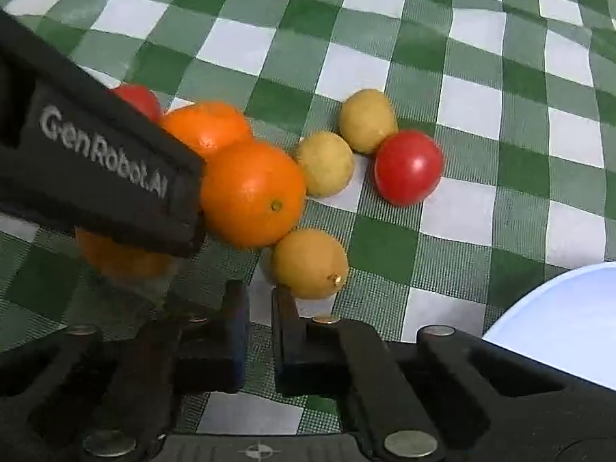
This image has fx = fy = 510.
In the camera view, which way is the red tomato seen at [407, 165] from the orange seen at [251, 187]: left or right? Answer: right
Toward which side of the frame must the red tomato seen at [407, 165] be moved to get to the brownish-yellow round fruit seen at [308, 258]? Say left or right. Answer: left
Would the robot find the red tomato seen at [407, 165] too wide for its fingers, which open to 1 cm? Answer: yes
The gripper's maximum opening is 4.8 cm. Is the brownish-yellow round fruit seen at [308, 258] too wide to go between the fingers? Answer: no
